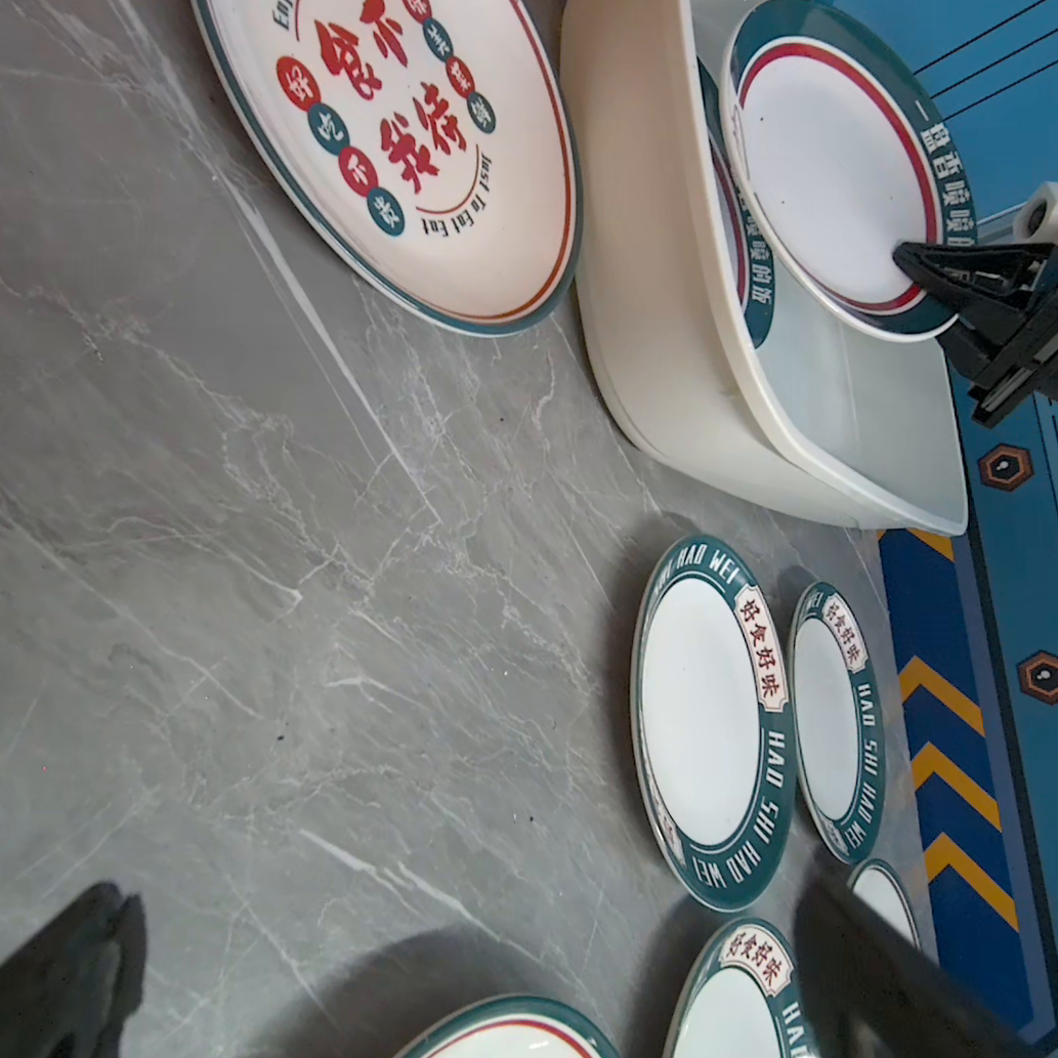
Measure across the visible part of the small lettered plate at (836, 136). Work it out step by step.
Real span ≈ 20.1 cm
Opposite edges: (760, 5), (938, 333)
Apparent span = √((938 - 760)² + (333 - 5)²) = 373 px
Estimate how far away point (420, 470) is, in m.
0.267
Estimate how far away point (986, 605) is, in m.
0.700
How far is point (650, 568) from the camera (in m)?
0.379
